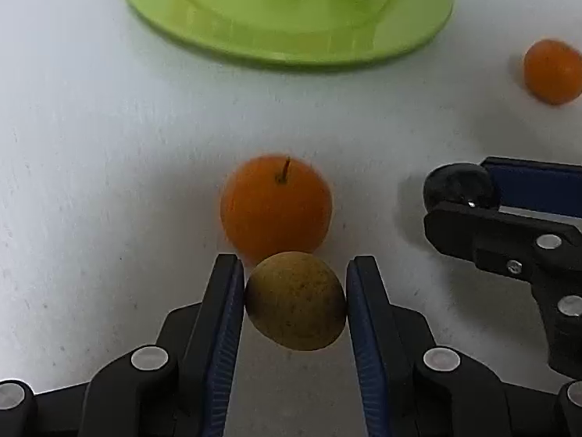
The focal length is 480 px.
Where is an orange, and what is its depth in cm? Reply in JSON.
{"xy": [276, 204], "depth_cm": 15.7}
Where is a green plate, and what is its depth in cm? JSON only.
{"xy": [228, 10], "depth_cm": 27.4}
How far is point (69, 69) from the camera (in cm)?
23.5
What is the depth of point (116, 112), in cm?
21.8
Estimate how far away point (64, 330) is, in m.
0.149
